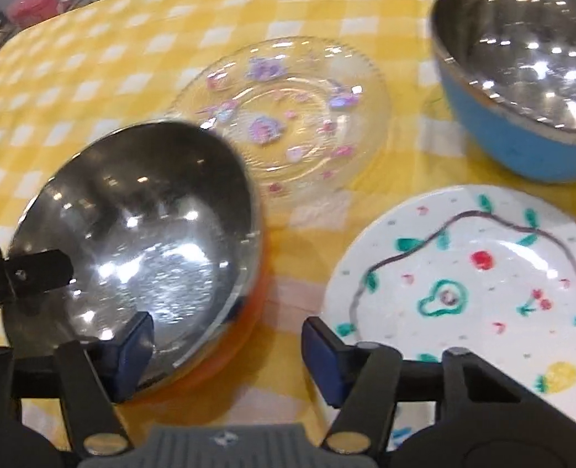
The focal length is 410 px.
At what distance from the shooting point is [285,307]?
0.642 feet

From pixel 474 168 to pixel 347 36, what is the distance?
0.146 metres

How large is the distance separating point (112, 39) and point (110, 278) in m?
0.330

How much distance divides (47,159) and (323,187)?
0.794 feet

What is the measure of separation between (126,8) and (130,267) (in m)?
0.398

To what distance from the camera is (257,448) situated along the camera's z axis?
56mm

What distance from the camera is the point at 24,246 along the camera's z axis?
168mm

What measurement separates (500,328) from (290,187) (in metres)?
0.133

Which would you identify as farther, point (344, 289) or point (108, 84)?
point (108, 84)

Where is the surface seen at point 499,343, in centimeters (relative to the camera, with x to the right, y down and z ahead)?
(9.3, 4.7, 15.8)

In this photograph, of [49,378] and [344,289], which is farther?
[344,289]

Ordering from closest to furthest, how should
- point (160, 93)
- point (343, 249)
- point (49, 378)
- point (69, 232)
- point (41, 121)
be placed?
point (49, 378)
point (69, 232)
point (343, 249)
point (160, 93)
point (41, 121)

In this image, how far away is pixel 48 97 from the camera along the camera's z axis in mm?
364

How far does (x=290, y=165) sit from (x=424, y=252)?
93mm

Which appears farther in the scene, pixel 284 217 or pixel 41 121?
pixel 41 121

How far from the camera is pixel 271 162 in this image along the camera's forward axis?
0.792 ft

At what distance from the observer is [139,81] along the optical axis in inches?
12.74

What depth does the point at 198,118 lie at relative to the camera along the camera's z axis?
0.275 m

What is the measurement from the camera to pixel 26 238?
6.62 inches

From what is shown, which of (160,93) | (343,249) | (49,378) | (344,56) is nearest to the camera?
(49,378)

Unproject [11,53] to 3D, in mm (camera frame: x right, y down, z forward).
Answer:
(-414, -281, 485)

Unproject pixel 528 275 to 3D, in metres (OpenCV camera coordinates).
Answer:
(0.112, 0.019, 0.167)

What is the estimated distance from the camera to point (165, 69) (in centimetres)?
32.2
